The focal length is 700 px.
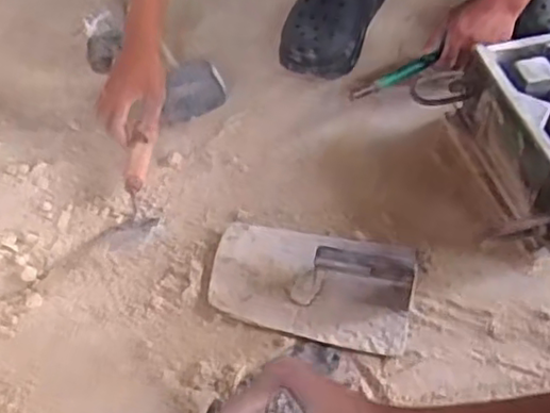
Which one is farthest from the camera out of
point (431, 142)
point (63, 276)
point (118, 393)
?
point (431, 142)

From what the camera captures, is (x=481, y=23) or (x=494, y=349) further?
(x=481, y=23)

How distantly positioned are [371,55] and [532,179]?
34.8cm

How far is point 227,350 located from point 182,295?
88 millimetres

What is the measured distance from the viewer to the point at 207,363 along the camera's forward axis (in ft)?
2.47

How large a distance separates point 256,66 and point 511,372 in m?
0.58

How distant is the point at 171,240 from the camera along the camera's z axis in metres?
0.87

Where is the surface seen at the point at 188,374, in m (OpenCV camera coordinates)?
(-0.091, 0.177, 0.742)

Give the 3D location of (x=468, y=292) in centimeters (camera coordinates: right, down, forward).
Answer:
(21.8, 9.6, 80.4)

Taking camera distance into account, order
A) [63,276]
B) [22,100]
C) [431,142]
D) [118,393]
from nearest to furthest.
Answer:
[118,393], [63,276], [431,142], [22,100]

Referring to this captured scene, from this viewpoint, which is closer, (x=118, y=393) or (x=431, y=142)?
(x=118, y=393)

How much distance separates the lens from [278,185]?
923 mm

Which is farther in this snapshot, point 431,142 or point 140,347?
point 431,142

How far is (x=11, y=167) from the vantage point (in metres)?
0.95

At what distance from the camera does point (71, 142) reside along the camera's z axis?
979mm

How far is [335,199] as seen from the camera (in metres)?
0.88

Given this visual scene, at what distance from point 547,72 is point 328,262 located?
35.4cm

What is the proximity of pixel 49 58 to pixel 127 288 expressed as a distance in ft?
1.63

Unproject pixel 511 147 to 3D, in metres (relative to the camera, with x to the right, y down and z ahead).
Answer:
(0.279, -0.070, 0.847)

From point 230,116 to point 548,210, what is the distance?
44.7 cm

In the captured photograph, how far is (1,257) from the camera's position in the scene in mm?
849

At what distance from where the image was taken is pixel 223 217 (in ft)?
2.91

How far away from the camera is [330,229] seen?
33.74 inches
